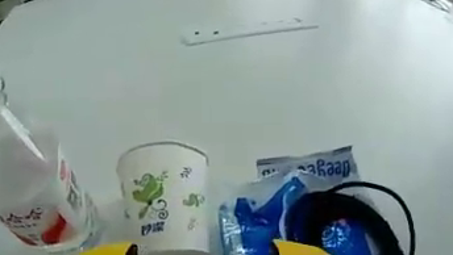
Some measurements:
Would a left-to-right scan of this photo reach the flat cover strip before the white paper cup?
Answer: No.
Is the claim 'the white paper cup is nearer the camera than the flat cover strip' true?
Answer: Yes.
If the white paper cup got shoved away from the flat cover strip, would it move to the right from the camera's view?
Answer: No.
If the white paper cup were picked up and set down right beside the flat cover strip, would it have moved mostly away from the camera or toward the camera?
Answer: Away from the camera.
